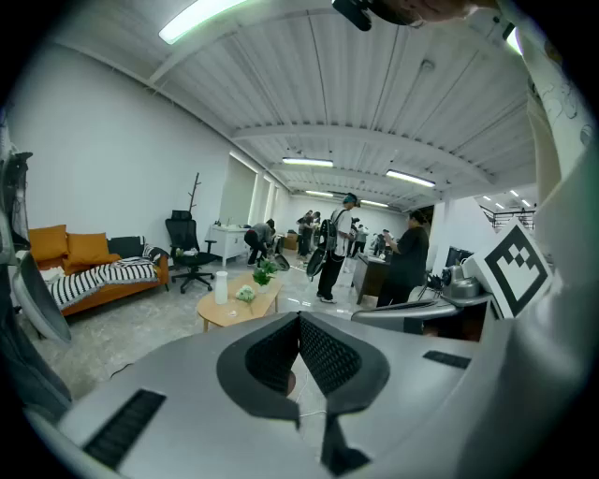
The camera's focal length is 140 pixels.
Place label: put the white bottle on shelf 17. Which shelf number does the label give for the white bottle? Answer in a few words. Shelf 17
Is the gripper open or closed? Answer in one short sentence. The gripper is open, with a gap between its two jaws.
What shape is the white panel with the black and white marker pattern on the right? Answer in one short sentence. The panel is roughly square and tilted.
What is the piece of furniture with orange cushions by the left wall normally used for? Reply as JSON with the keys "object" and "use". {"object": "sofa", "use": "sitting or lounging on"}
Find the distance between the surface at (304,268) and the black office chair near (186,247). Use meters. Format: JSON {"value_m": 2.64}
